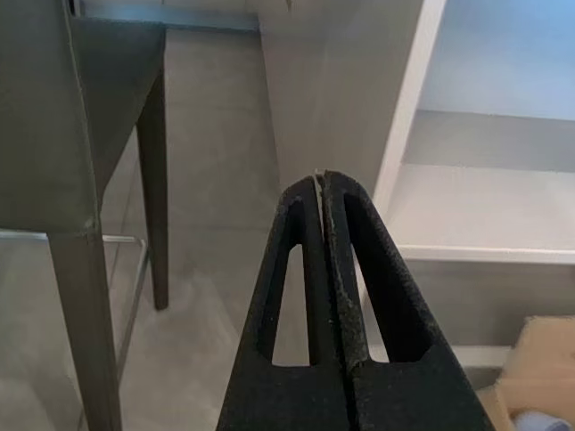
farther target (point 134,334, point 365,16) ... point 134,334
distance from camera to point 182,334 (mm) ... 1103
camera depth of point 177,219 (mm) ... 1370
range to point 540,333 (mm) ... 754
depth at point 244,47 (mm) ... 2216
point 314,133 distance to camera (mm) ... 954
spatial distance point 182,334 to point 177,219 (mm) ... 351
